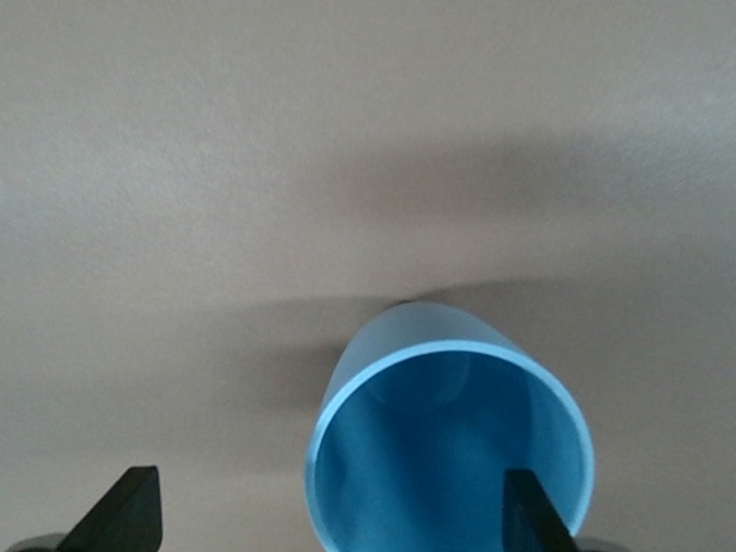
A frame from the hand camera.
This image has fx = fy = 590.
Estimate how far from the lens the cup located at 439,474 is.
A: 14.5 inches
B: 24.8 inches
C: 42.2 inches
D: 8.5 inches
D
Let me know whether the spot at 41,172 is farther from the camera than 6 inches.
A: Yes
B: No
A
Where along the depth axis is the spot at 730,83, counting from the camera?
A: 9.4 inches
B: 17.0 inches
A
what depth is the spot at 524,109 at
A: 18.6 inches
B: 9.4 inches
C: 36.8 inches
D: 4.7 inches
B
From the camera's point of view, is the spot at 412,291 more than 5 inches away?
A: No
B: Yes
B
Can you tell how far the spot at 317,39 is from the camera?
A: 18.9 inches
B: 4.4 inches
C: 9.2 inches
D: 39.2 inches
C
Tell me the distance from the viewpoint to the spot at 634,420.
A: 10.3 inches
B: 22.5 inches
A
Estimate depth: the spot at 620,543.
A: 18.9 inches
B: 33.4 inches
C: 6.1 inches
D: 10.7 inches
D
